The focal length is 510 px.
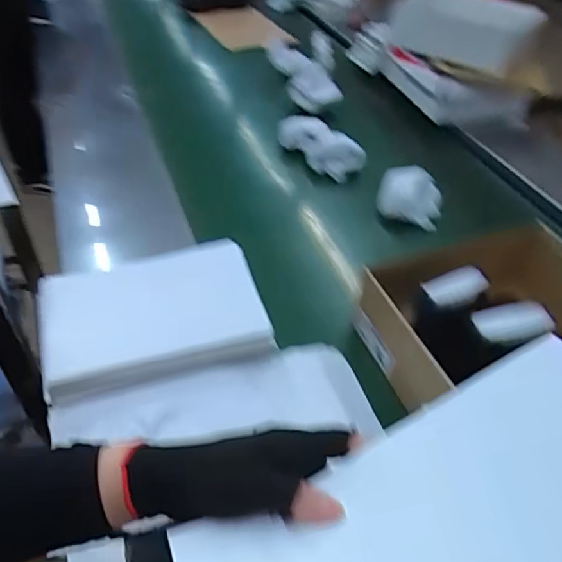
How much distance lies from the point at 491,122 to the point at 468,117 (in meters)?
0.100

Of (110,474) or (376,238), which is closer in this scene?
(110,474)

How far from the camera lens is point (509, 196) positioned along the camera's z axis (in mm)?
1232

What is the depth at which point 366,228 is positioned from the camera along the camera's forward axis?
1213 millimetres

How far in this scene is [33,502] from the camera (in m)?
0.330

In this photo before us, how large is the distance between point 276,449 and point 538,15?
1613 millimetres

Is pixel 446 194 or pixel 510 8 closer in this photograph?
pixel 446 194

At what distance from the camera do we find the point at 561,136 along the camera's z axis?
149.0 cm

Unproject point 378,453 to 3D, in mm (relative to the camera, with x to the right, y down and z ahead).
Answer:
(65, 116, 341)

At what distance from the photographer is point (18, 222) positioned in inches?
39.98

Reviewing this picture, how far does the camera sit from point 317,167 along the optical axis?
1164 mm

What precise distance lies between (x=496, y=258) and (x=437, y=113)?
0.597 m

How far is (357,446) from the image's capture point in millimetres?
344

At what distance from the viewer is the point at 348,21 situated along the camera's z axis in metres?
2.223

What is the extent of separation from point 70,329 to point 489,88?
1176mm

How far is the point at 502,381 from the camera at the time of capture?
1.130 feet

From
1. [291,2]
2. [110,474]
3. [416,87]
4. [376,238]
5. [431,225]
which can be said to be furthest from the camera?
[291,2]

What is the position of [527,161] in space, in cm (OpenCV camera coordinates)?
(73.9, -35.8, 153.1)

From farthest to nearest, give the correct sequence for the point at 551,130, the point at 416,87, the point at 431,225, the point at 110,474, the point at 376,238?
the point at 551,130, the point at 416,87, the point at 376,238, the point at 431,225, the point at 110,474

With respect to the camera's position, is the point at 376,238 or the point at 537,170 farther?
the point at 537,170

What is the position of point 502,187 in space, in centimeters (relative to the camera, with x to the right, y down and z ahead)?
(53.5, -22.8, 123.7)

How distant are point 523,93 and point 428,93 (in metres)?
0.244

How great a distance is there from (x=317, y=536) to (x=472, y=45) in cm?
165.5
